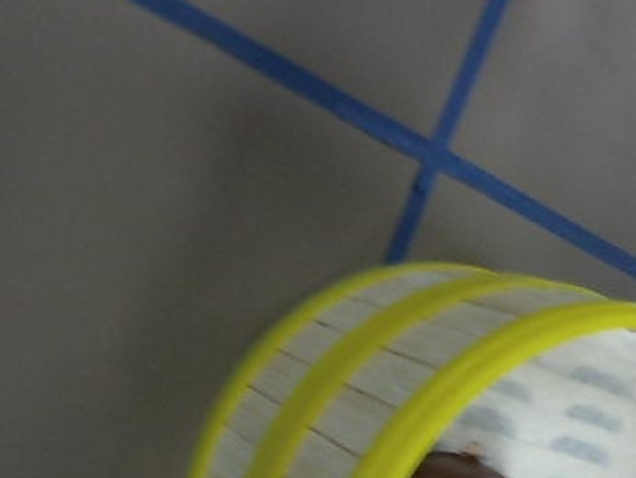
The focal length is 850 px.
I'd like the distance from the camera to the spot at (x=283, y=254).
About 34.8 centimeters from the camera.
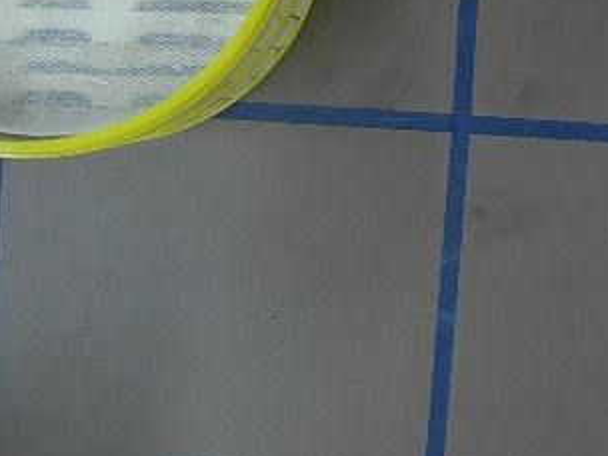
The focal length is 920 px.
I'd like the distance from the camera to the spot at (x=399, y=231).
About 49.4 centimeters from the camera.
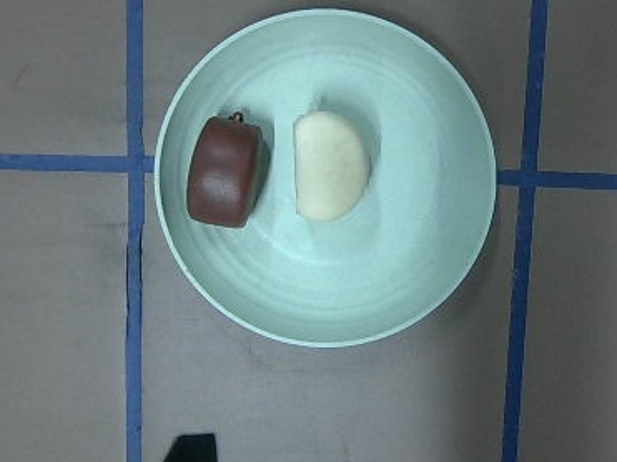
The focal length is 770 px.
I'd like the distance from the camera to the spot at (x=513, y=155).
About 46.2 centimeters from the camera.
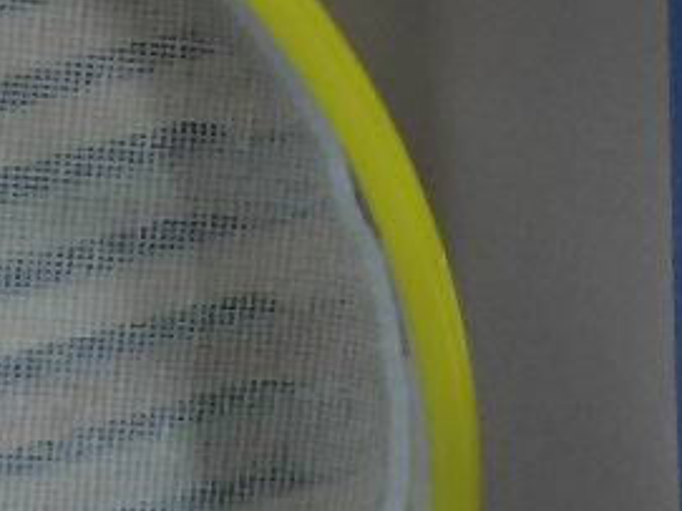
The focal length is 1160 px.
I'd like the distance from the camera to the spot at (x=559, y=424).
About 21.6 centimeters from the camera.
